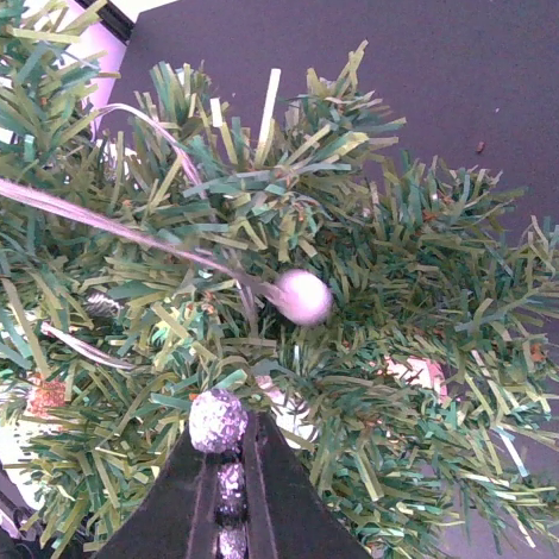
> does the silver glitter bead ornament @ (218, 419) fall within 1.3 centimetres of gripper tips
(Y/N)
N
